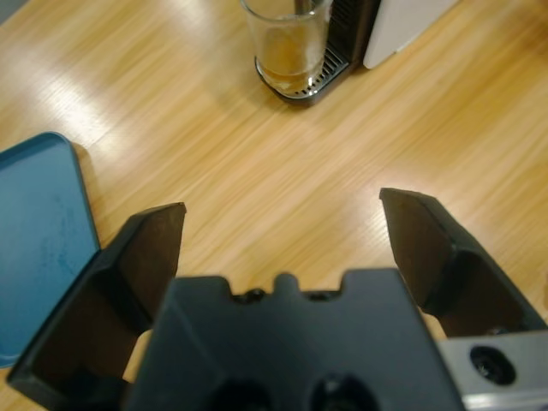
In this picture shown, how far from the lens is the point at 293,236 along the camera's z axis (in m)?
0.265

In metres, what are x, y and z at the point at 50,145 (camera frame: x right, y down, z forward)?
(-0.272, -0.090, 0.297)

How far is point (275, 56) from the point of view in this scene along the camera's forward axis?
217 millimetres

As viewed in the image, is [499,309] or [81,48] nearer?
[499,309]

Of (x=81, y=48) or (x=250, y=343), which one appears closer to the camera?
(x=250, y=343)

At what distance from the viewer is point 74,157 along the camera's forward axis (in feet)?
0.945

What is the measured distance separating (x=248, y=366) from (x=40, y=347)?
0.047 metres

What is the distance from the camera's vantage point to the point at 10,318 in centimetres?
27.4

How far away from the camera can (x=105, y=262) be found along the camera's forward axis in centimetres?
7.2

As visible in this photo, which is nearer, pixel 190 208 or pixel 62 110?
pixel 190 208

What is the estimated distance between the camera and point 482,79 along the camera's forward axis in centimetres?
27.2

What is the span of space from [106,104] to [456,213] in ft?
1.343

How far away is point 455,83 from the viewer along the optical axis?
0.899 feet

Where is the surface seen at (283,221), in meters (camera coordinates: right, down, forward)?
(0.004, -0.001, 0.268)

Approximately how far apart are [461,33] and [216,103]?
0.290m

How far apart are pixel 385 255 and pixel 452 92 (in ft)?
0.630

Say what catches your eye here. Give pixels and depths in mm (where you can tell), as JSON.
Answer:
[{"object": "tray", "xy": [38, 240], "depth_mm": 284}, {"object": "glass tumbler", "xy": [289, 43]}]

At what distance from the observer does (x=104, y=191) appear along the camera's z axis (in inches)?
11.29
